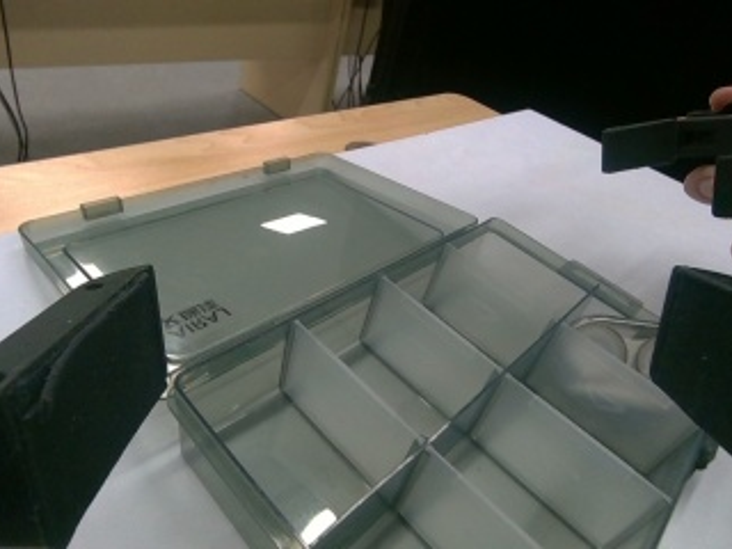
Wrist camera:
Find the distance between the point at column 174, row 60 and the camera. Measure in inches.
56.0 inches
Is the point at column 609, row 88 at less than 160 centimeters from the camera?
Yep
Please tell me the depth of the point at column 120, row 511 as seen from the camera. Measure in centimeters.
15.7 centimeters
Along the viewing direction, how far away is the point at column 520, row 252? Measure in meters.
0.262 meters
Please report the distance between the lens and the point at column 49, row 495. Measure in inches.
2.3 inches
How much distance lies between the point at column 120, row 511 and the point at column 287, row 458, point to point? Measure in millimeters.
57 millimeters
